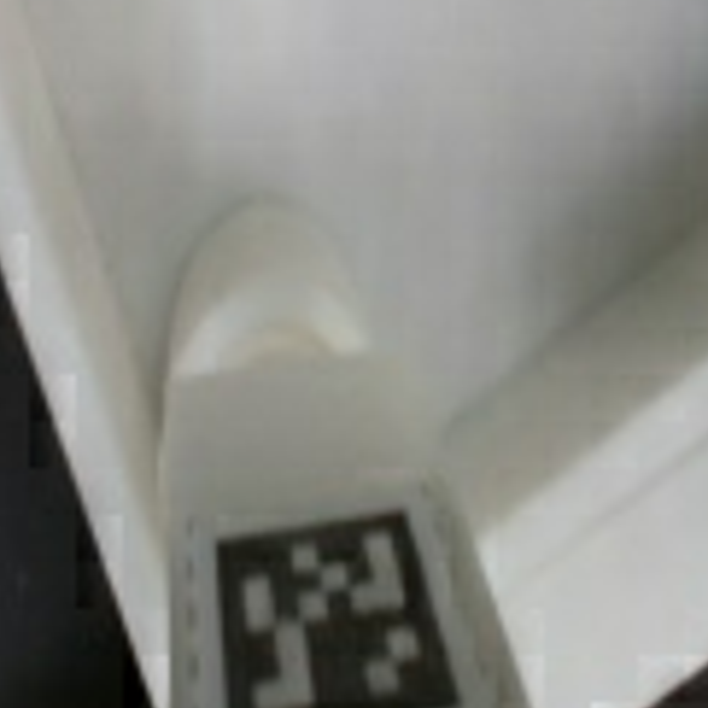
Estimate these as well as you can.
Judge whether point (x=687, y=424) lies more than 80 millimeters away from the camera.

yes

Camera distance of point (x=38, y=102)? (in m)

0.137

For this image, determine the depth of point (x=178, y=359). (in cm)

13.1

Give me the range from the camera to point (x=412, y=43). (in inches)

6.0

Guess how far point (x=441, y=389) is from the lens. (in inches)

6.4

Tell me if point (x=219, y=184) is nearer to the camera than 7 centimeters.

no

